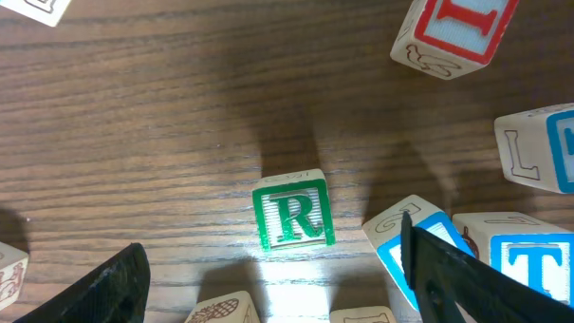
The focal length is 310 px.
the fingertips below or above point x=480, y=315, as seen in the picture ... Above.
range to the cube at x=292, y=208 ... 0.122 m.
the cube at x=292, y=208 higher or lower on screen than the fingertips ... Higher.
